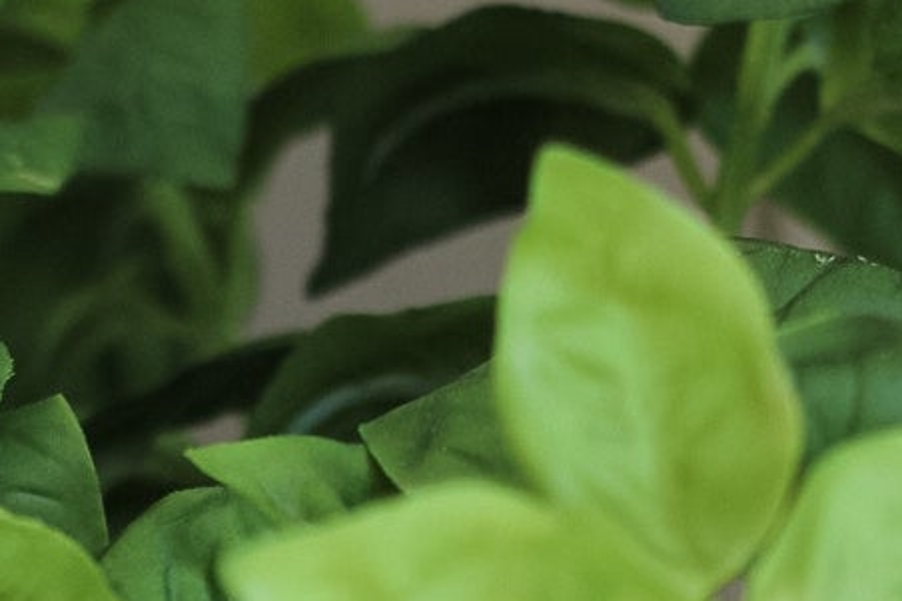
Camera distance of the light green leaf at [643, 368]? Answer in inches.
17.5 inches.

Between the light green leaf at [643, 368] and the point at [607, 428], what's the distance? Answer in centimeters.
0.6 centimeters.

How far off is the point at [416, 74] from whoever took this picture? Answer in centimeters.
64.3 centimeters.

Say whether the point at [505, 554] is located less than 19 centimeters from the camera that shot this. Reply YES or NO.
NO.

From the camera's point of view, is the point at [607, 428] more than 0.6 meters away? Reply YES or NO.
NO.

